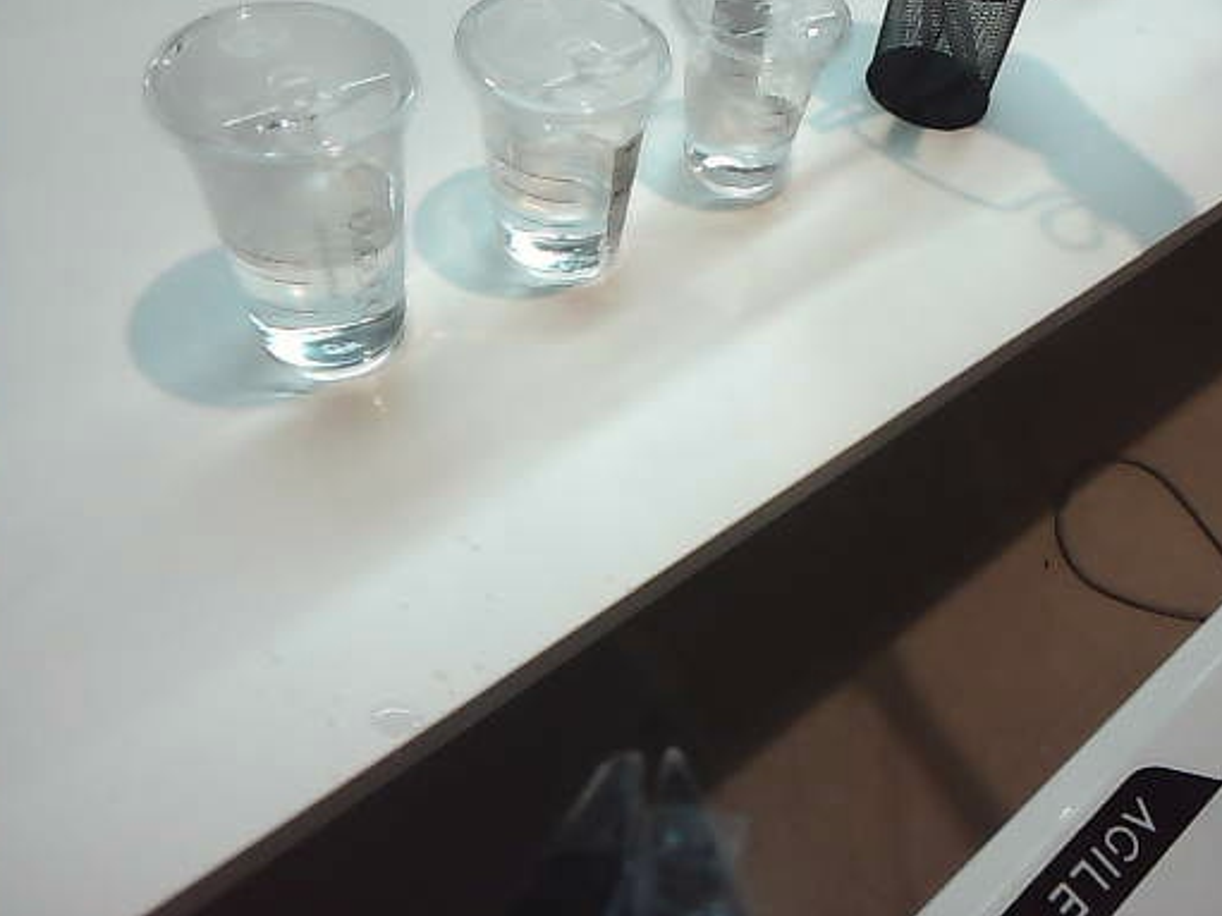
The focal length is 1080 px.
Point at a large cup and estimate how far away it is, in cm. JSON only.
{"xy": [292, 185], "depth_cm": 40.5}
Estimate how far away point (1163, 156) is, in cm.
73.1
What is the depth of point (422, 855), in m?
1.015
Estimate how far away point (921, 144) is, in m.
0.696
